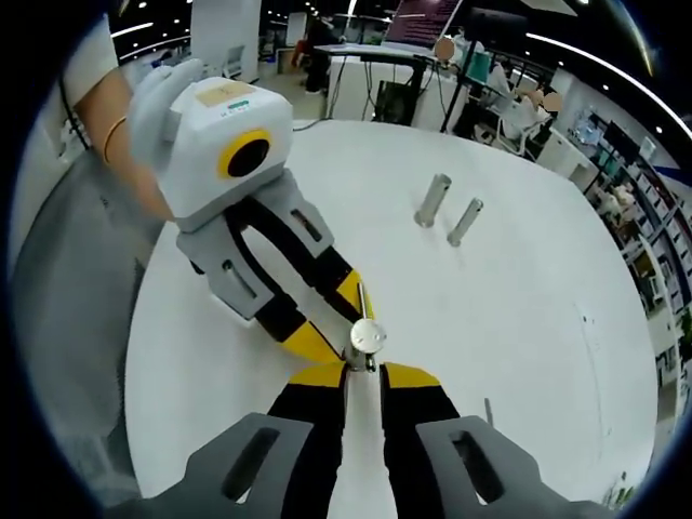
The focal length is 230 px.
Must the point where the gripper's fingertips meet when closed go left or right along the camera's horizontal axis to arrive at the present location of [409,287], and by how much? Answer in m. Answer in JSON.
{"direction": "right", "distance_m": 0.044}

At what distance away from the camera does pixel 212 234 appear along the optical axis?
0.106m

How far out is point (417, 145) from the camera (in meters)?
0.388

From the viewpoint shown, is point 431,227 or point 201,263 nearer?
point 201,263

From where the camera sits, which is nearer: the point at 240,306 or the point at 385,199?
the point at 240,306

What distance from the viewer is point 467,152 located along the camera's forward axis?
1.361ft

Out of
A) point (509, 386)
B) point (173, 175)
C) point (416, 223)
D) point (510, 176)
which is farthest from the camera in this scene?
point (510, 176)

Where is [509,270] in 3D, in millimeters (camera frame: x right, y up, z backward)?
(188, -9, -240)

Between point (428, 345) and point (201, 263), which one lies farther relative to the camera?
point (428, 345)

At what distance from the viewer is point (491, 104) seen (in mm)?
1435

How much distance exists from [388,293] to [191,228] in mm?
163

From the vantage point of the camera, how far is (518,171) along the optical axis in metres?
0.433

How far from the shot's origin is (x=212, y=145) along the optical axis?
0.063m

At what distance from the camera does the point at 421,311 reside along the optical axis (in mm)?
197

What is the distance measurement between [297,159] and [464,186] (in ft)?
0.865

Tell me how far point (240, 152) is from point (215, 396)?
0.170m

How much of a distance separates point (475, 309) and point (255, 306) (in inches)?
7.69

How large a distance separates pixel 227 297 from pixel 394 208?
0.216 meters

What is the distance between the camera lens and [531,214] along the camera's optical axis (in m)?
0.327

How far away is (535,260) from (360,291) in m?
0.282

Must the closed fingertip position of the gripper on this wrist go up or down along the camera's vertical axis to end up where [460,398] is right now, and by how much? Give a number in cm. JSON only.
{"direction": "down", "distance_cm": 5.1}

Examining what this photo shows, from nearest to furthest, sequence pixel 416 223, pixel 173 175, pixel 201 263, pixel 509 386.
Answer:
1. pixel 173 175
2. pixel 201 263
3. pixel 509 386
4. pixel 416 223

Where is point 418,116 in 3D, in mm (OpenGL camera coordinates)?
(517, 1249, -1606)

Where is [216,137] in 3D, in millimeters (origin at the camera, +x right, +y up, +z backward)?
(-51, 46, -62)

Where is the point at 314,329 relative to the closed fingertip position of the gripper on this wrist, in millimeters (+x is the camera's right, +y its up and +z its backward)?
(-29, 24, -1)

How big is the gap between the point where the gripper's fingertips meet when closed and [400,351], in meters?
0.058

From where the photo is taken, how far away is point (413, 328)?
18.7 centimetres
